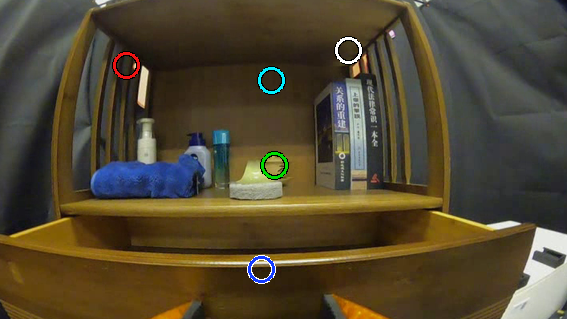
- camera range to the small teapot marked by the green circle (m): 0.587
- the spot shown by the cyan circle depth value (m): 0.688
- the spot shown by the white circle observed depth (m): 0.585
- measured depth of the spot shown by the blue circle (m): 0.134
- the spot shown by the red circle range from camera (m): 0.477
